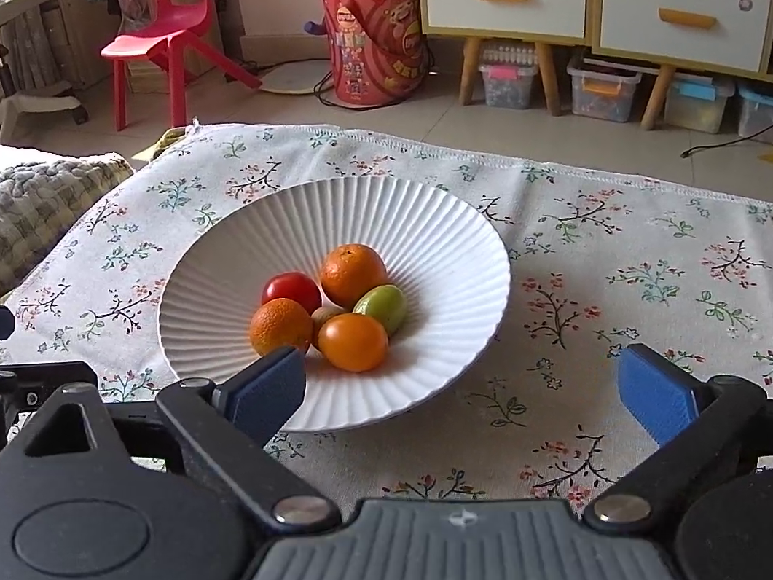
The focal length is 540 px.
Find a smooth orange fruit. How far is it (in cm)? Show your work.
Pixel: (350, 270)
Edge pixels: (324, 291), (377, 254)
Size in pixels = sqrt((377 - 324)**2 + (291 - 254)**2) = 65 px
Physical size ~ 3.9 cm
Distance = focal length * physical size / size in pixels = 540 * 3.9 / 65 = 32.4 cm
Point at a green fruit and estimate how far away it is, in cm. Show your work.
Pixel: (382, 303)
Edge pixels: (366, 293), (404, 318)
Size in pixels = sqrt((404 - 366)**2 + (318 - 293)**2) = 45 px
Physical size ~ 2.6 cm
Distance = focal length * physical size / size in pixels = 540 * 2.6 / 45 = 31.2 cm
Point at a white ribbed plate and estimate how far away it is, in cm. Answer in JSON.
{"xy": [438, 247], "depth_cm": 34.7}
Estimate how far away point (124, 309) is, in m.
0.334
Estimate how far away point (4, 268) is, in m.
0.369
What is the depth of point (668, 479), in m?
0.060
